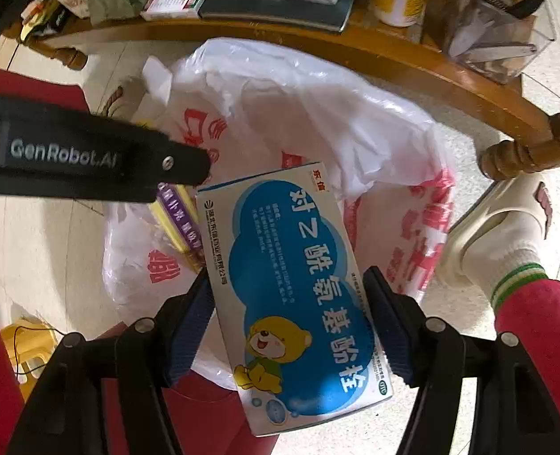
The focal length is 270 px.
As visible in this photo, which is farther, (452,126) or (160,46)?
(160,46)

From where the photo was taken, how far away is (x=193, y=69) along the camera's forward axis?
169mm

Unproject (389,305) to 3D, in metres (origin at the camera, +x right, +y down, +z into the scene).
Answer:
(0.038, 0.028, 0.087)

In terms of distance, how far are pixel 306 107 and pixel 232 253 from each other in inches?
4.66

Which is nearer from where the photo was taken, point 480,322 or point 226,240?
point 226,240

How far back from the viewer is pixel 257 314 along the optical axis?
100 mm

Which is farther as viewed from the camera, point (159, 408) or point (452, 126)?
point (452, 126)

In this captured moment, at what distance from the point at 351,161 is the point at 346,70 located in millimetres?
93

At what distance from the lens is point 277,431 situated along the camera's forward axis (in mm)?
87

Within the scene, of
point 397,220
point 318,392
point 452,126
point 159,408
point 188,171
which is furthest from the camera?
point 452,126

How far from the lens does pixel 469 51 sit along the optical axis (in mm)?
153

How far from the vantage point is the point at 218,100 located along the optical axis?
0.207 m

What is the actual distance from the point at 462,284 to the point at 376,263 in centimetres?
19.8

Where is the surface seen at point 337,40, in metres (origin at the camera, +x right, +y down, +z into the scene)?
(0.049, -0.163, 0.194)

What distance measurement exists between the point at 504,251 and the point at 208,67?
14.23 inches

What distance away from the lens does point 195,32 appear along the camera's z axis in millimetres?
238

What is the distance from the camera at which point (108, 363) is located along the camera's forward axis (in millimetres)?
66

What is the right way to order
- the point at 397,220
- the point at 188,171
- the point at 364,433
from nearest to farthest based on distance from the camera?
the point at 188,171
the point at 397,220
the point at 364,433

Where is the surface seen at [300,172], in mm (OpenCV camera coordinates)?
(9, -24, 116)

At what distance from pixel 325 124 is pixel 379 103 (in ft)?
0.175

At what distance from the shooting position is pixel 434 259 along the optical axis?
0.144 meters

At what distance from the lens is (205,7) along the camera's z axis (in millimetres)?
201

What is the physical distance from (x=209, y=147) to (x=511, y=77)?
0.983 feet
